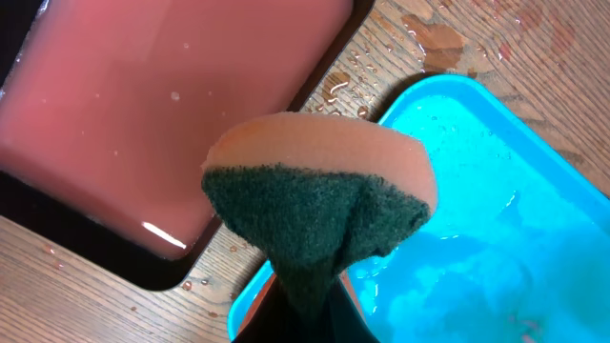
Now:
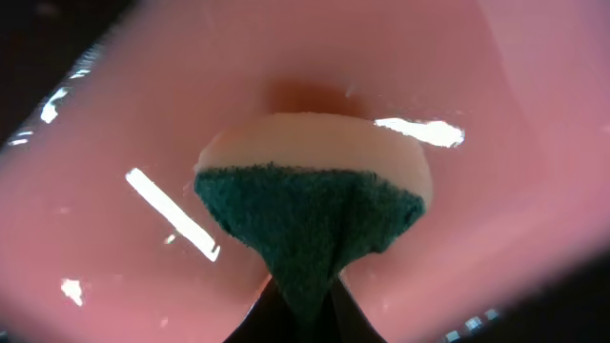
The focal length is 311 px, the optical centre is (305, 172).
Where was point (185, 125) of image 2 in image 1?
[96, 32]
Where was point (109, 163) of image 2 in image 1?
[66, 62]
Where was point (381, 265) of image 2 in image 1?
[219, 87]
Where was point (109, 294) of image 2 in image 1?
[84, 144]
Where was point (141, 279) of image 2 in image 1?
[98, 129]
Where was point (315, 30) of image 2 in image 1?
out of view
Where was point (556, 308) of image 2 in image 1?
[314, 82]
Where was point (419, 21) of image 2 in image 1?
out of view
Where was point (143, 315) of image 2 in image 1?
[105, 155]
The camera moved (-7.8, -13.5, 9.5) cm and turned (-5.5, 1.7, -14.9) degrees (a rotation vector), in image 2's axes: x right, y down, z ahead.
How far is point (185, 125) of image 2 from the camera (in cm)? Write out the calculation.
In image 1: (96, 32)
Lens distortion: small
With the camera's turn undone = (96, 32) rotated by (5.5, -1.7, 14.9) degrees = (120, -64)
Parallax in y = -64 - 125 = -189 px
Pixels from centre = -64 - 172 = -236 px
Depth = (focal length × move down - pixels from centre × move ahead) / parallax = (311 × (-13.5) - (-236) × 9.5) / (-189) = (-4198.5 - (-2242)) / (-189) = -1956.5 / (-189) = 10.4 cm
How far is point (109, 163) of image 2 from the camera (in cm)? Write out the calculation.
In image 1: (66, 62)
Lens distortion: small
With the camera's turn undone = (66, 62) rotated by (5.5, -1.7, 14.9) degrees = (82, -40)
Parallax in y = -40 - 163 = -203 px
Pixels from centre = -40 - 172 = -212 px
Depth = (focal length × move down - pixels from centre × move ahead) / parallax = (311 × (-13.5) - (-212) × 9.5) / (-203) = (-4198.5 - (-2014)) / (-203) = -2184.5 / (-203) = 10.8 cm
